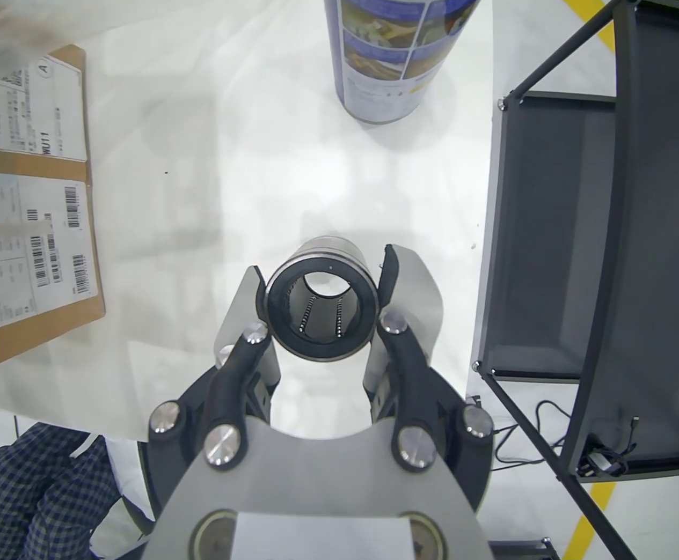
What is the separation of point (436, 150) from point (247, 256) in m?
0.17

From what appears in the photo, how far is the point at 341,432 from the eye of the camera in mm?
241

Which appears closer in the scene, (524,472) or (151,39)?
(151,39)

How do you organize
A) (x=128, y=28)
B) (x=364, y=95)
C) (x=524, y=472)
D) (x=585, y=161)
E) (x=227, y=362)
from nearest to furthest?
1. (x=227, y=362)
2. (x=364, y=95)
3. (x=128, y=28)
4. (x=585, y=161)
5. (x=524, y=472)

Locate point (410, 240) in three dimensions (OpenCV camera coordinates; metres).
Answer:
(0.053, -0.031, 0.194)

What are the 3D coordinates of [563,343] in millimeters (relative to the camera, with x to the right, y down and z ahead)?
(679, 194, 759)

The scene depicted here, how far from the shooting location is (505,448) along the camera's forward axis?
2.931 feet

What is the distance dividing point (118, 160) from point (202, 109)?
3.37 inches

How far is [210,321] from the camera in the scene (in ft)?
0.73

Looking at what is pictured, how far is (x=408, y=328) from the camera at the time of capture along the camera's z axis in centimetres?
8.7

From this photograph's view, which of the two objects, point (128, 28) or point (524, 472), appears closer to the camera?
point (128, 28)

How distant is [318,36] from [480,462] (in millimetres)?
242

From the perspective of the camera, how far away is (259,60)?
16.8cm

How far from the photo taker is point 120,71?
17.3 centimetres

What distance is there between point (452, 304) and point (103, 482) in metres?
0.91

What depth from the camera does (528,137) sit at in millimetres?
662

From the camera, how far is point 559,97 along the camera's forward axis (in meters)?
0.63
